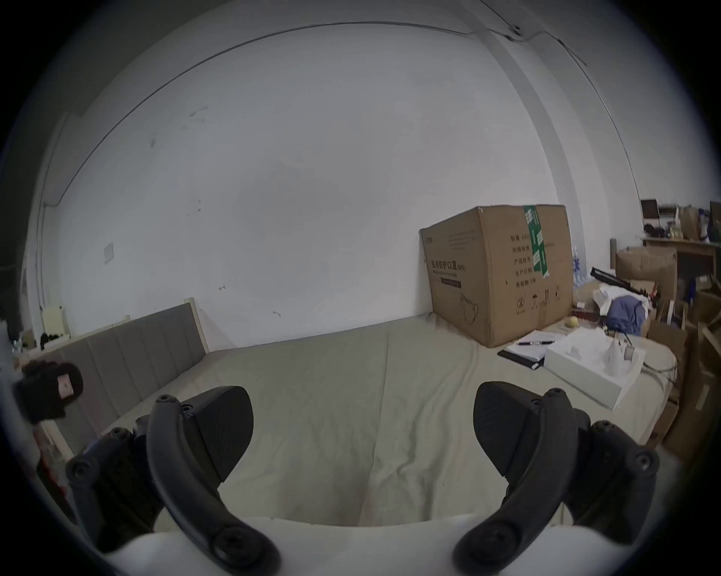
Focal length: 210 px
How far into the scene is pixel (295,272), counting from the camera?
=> Depth: 1189 mm.
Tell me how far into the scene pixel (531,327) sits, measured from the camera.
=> That's 659 mm.
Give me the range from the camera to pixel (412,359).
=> 724 mm, roughly.
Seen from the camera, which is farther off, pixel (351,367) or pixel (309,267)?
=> Pixel (309,267) is the more distant one.
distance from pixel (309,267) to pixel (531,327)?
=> Roughly 1134 mm.
